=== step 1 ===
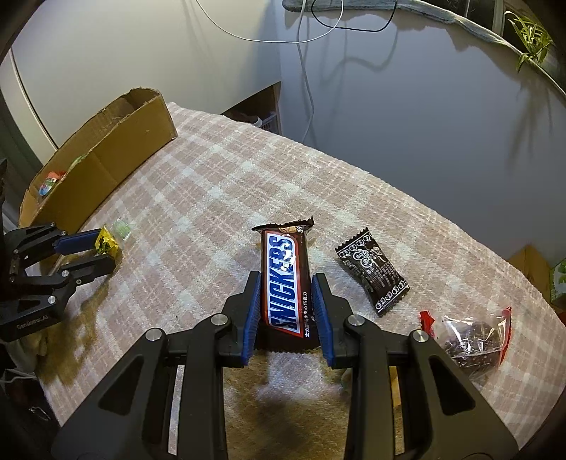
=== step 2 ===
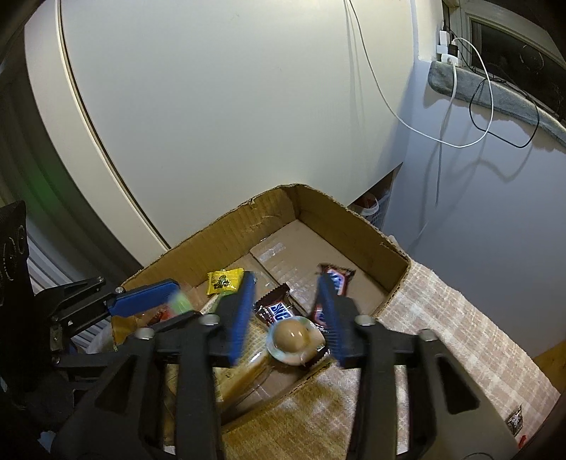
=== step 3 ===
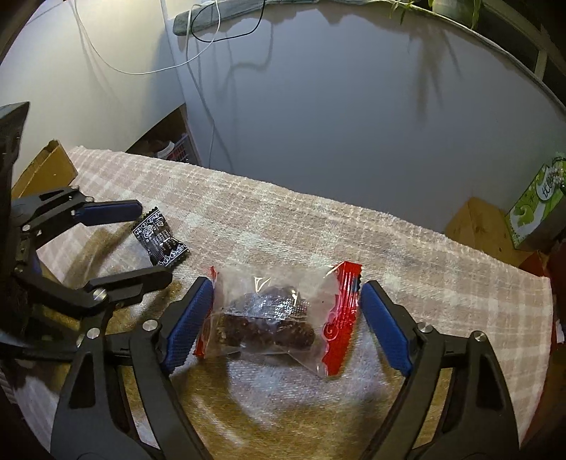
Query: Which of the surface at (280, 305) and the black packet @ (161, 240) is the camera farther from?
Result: I think the black packet @ (161, 240).
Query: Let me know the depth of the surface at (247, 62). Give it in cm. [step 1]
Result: Roughly 46.7 centimetres from the viewpoint.
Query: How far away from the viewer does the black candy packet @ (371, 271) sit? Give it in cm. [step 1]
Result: 12.1 centimetres.
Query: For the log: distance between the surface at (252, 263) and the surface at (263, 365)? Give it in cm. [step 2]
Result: Approximately 12.7 centimetres.
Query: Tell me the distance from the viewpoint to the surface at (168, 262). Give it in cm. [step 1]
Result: It's roughly 14.6 centimetres from the lens.
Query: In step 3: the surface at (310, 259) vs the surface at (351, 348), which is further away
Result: The surface at (310, 259) is further away.
